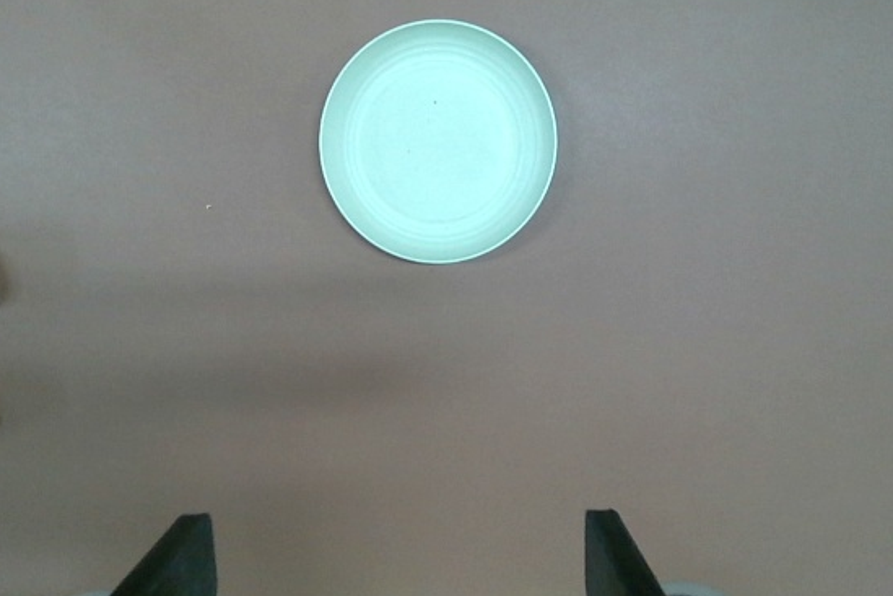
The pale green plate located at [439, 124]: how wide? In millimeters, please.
225
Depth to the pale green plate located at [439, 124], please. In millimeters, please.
609
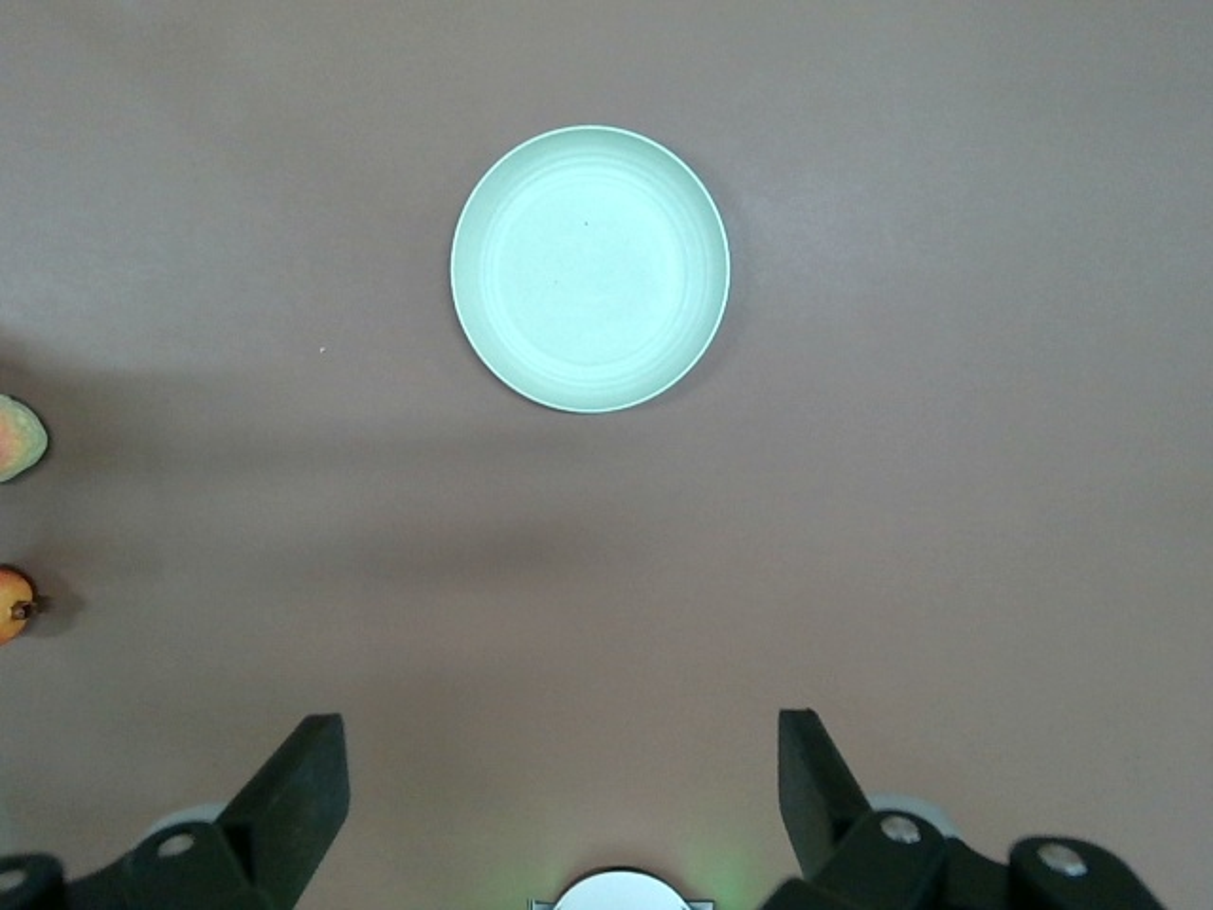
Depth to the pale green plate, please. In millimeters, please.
604
